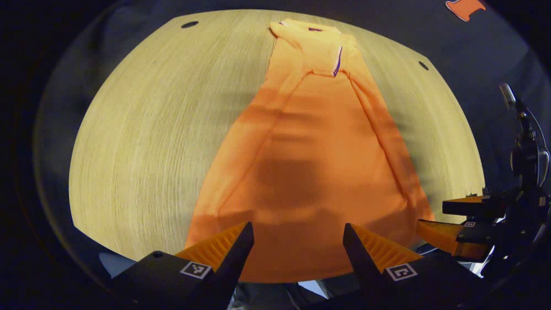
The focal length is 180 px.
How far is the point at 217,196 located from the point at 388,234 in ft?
0.79

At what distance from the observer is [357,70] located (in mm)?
318

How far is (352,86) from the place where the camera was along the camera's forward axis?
0.964 ft

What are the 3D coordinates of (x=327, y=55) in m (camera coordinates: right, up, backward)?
(0.108, 0.255, -0.325)

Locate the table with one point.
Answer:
(140, 118)

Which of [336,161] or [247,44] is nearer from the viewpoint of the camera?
[336,161]

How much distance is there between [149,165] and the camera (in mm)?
207

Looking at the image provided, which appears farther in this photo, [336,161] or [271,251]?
[336,161]

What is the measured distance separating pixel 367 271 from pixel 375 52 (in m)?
0.58

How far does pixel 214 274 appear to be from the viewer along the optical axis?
0.07 meters

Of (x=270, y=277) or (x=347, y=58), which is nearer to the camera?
(x=270, y=277)

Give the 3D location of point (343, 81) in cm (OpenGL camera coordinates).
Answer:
(12.7, 16.3, -29.7)

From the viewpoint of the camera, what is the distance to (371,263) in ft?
0.24

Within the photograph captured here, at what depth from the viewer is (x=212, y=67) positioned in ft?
0.94

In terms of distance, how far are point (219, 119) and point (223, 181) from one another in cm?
10.3

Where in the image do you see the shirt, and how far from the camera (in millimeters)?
(305, 173), 220 millimeters

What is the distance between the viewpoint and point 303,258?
0.18m

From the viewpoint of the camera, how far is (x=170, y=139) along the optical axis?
8.86 inches

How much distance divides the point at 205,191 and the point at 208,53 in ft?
1.05
